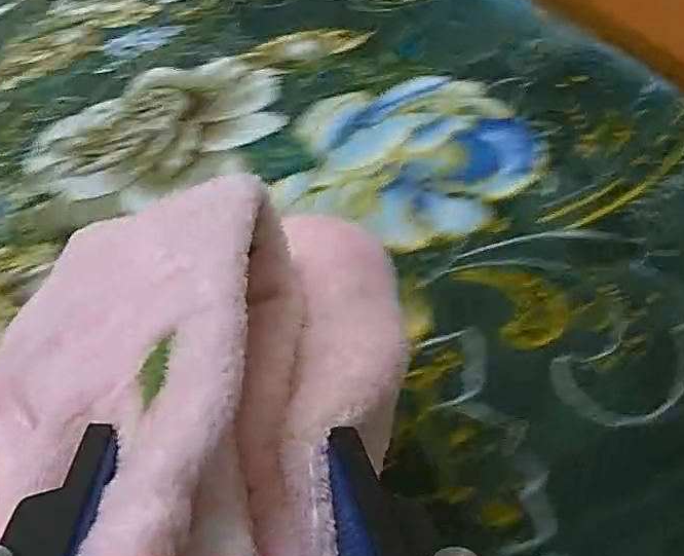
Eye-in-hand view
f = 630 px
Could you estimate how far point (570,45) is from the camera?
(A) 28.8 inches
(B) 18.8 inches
B
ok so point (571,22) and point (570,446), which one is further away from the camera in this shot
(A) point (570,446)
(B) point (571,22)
B
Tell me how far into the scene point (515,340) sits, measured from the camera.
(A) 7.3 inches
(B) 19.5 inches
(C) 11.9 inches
C
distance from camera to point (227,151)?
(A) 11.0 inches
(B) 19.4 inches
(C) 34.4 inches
B
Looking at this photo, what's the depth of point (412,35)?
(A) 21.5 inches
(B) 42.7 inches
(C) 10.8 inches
A
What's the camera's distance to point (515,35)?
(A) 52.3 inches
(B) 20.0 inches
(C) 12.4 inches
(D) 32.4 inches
B
